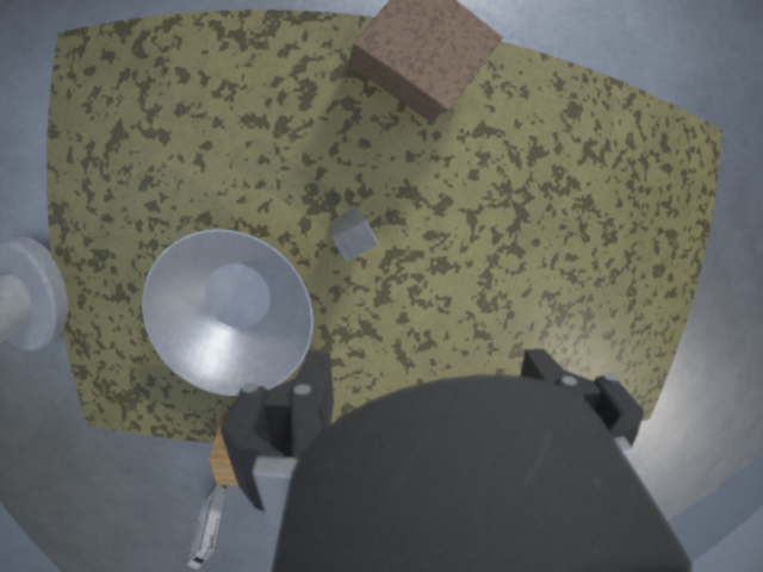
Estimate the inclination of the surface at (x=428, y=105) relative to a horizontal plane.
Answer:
90 deg
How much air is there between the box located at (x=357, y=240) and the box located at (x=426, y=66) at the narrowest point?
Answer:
72 mm
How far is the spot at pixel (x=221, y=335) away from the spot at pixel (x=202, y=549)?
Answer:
172 mm
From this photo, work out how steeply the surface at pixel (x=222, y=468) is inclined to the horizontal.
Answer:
0 deg
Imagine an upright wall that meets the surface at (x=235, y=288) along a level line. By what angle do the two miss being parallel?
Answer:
90 deg
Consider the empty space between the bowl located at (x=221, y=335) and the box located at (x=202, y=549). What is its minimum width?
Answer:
132 mm
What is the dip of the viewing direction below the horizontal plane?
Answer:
70 deg
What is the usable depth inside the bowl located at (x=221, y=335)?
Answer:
40 mm
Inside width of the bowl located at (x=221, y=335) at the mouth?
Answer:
104 mm
